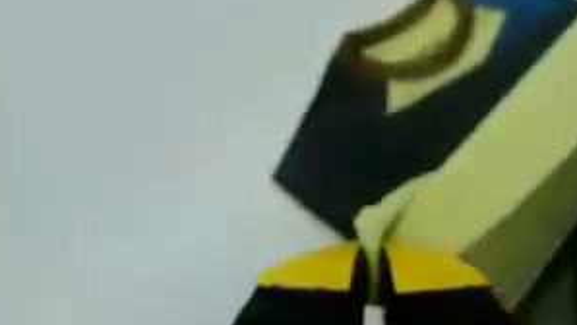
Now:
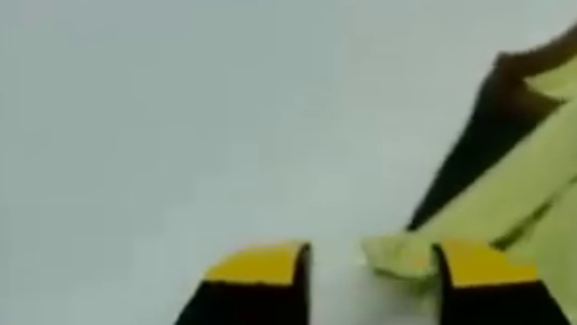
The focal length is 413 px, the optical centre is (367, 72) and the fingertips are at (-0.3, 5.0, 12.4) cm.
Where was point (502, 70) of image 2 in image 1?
[347, 46]
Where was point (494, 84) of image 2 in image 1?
[340, 58]
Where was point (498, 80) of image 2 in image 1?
[343, 54]
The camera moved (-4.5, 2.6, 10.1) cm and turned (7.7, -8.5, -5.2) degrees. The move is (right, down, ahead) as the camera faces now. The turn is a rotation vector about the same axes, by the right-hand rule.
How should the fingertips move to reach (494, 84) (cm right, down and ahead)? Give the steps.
In image 1: (340, 58)
Lens distortion: small
With the camera's turn undone = (340, 58) rotated by (-7.7, 8.5, 5.2) degrees = (400, 114)
Parallax in x = 400 - 494 = -94 px
Pixels from centre = 400 - 367 = 33 px
Depth = (focal length * move right - pixels from centre * move ahead) / parallax = (413 * (-4.5) - 33 * 10.1) / (-94) = (-1858.5 - 333.3) / (-94) = -2191.8 / (-94) = 23.3 cm
Right of the camera ~ 7.5 cm
Down from the camera ~ 0.7 cm
From the fingertips = (right, down, depth) - fingertips = (7.5, 0.7, 23.3) - (-0.3, 5.0, 12.4) = (7.8, -4.3, 10.9) cm
Would the fingertips close on that exact spot? no
